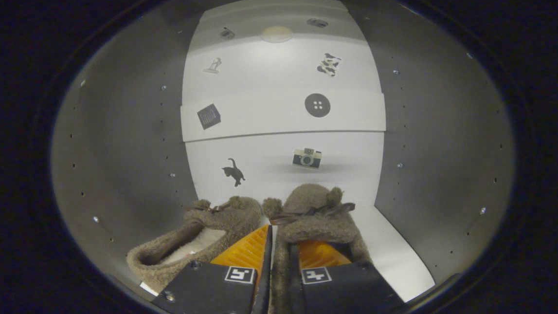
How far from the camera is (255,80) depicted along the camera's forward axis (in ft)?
0.718

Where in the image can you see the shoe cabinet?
[125, 133]

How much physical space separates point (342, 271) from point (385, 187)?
21.6 centimetres

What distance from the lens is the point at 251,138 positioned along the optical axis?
0.767ft

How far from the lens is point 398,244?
142 millimetres

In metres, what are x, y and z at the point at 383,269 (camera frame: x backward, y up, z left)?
(-0.109, -0.152, -0.126)

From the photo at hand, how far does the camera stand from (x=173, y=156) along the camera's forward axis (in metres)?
0.214

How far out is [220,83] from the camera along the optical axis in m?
0.222

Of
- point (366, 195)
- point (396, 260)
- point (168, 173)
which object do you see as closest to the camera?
point (396, 260)

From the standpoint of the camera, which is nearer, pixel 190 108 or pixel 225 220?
pixel 225 220

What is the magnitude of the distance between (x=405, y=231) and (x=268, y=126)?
0.875 feet

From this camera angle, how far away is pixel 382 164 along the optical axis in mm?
227

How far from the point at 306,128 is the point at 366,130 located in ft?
0.310

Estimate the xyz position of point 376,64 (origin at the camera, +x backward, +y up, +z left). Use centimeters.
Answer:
(-19.3, 19.2, -16.8)

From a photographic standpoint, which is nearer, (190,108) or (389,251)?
(389,251)

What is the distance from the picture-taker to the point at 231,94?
8.83 inches

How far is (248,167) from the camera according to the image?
0.244 meters

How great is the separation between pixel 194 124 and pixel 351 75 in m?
0.271
